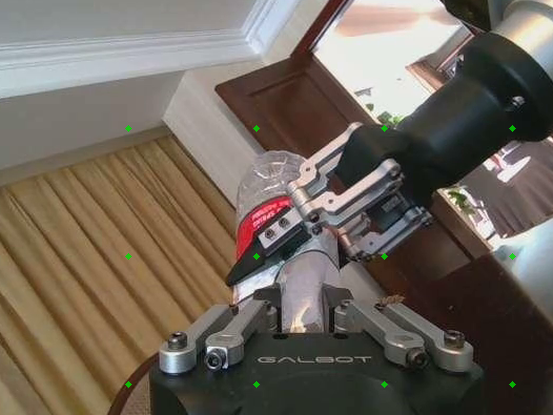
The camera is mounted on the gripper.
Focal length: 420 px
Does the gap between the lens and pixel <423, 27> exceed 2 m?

yes

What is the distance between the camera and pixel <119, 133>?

about 2.53 m

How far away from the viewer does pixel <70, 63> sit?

about 1.98 m

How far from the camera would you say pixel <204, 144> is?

about 2.54 m

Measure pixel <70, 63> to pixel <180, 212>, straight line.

about 1.20 m

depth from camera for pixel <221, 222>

about 3.01 m

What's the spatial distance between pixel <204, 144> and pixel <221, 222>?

about 0.68 m

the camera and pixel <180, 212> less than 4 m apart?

yes

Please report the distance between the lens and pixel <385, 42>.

about 2.61 m

